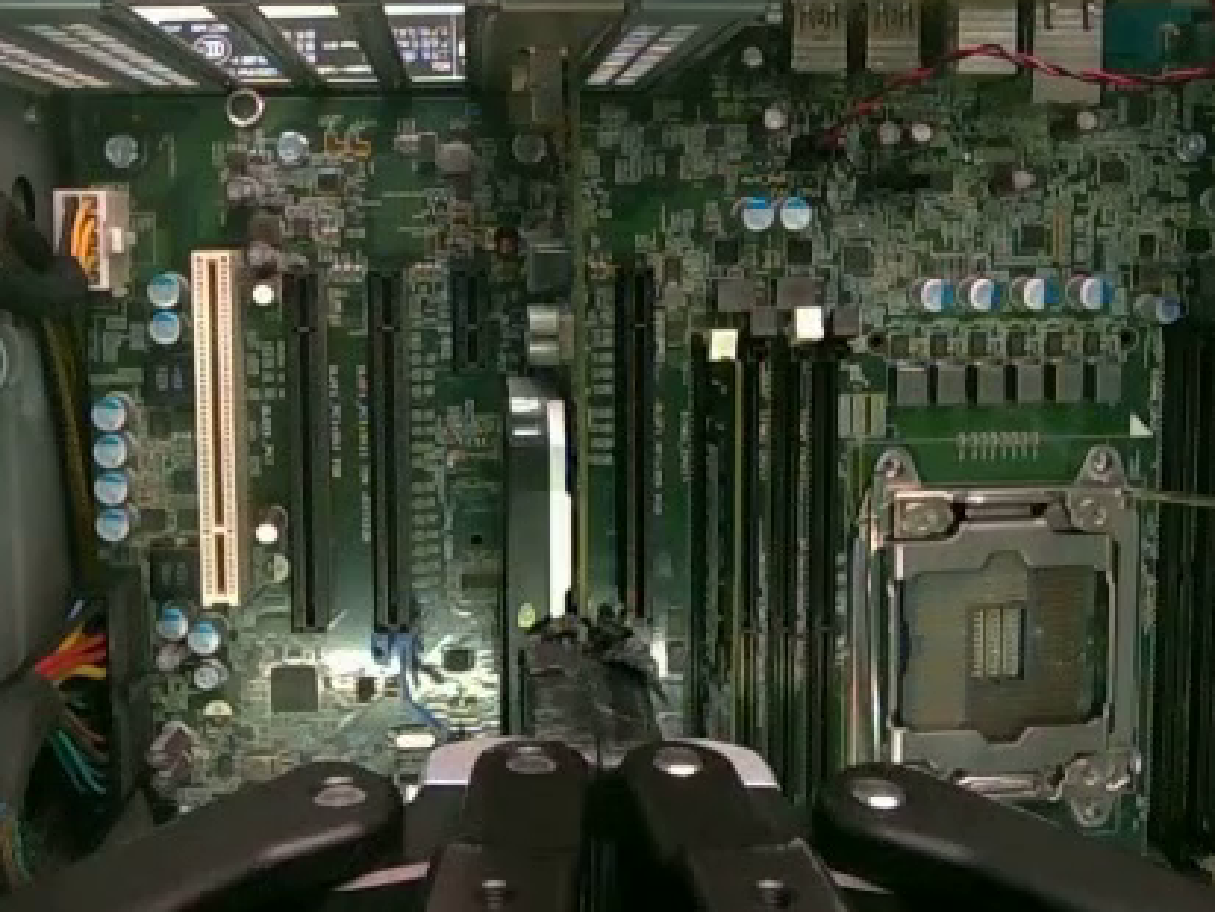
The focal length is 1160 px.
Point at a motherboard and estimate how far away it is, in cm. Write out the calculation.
Location: (813, 339)
Edges: (94, 396), (1196, 440)
Span in the image = sqrt((1196 - 94)^2 + (440 - 396)^2) = 1103 px
True span ≈ 28.0 cm
Depth = focal length * true span / span in the image = 1160 * 28.0 / 1103 = 29.4 cm
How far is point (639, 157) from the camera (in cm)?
29.0
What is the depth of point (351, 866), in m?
0.09
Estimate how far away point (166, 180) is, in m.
0.28
